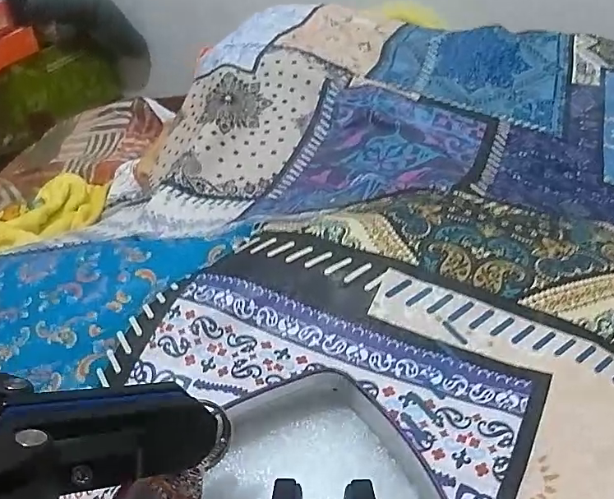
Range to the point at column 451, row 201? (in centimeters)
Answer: 28.6 centimeters from the camera.
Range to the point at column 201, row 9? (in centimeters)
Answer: 151.3 centimeters from the camera.
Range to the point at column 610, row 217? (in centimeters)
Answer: 43.7 centimeters from the camera.
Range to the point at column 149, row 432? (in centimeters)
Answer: 10.7 centimeters from the camera.
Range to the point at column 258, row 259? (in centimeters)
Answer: 24.6 centimeters from the camera.
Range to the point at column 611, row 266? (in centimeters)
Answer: 23.7 centimeters from the camera.
